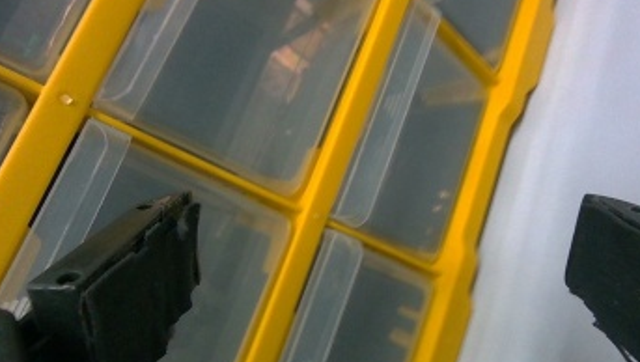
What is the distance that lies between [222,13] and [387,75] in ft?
0.250

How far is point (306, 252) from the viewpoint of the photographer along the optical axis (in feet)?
0.546

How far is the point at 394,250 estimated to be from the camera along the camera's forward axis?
0.197m

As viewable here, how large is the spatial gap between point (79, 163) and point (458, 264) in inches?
6.95

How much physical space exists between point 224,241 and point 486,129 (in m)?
0.164

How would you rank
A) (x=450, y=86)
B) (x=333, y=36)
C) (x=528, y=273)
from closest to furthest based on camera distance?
1. (x=333, y=36)
2. (x=528, y=273)
3. (x=450, y=86)

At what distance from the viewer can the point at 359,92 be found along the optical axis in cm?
18.1

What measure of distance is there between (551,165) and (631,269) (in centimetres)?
16.0

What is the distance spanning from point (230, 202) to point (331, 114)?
59mm

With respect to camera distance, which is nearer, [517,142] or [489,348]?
[489,348]

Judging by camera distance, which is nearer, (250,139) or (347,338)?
(250,139)

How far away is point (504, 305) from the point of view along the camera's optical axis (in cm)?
20.4

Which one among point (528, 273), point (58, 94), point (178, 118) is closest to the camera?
point (58, 94)

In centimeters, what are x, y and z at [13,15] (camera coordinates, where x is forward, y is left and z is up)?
(12.4, 8.8, 4.7)

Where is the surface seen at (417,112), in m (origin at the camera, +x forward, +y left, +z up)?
(0.207, -0.050, 0.035)

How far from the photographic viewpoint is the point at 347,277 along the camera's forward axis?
0.554 feet

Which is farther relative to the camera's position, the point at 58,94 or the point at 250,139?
the point at 250,139

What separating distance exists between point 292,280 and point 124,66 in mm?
97

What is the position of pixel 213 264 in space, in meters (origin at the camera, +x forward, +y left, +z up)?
(0.153, 0.039, -0.031)

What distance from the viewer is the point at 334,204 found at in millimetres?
175

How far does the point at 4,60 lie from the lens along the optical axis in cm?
12.2

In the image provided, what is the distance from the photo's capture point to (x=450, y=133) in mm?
223

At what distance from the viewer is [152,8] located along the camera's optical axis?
13.5 centimetres
